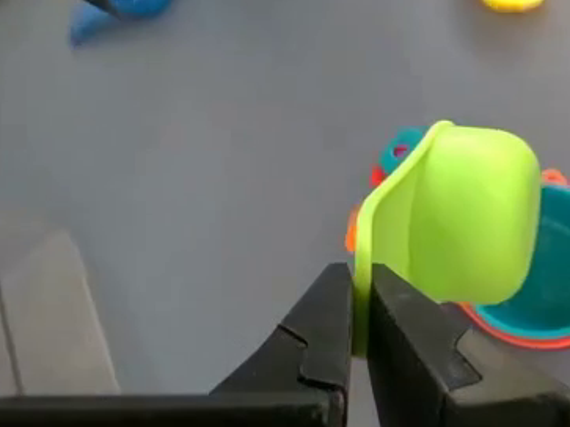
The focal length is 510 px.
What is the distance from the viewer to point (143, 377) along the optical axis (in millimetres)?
370

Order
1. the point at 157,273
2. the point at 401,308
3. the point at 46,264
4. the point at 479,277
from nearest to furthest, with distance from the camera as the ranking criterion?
the point at 401,308
the point at 479,277
the point at 157,273
the point at 46,264

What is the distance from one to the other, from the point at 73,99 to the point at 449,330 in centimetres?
48.9

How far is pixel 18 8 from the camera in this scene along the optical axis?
57.6 cm

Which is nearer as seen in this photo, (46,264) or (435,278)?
(435,278)

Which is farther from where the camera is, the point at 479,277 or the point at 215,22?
the point at 215,22

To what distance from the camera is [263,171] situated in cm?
38.0

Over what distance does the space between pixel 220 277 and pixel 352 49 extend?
193 millimetres

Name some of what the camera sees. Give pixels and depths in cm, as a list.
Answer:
- green cup [457,215]: 13.6 cm

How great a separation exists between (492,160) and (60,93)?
46.5cm

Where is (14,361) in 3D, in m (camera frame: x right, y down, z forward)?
(-0.214, 0.118, 0.422)

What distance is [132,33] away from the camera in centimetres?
48.7

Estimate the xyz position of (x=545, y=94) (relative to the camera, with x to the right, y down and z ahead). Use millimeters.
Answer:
(163, -74, 312)

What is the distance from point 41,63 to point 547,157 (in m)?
0.48

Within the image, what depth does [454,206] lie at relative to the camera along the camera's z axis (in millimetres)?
136

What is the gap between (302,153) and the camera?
372 mm

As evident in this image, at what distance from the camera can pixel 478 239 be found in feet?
0.45

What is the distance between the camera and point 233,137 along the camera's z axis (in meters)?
0.40
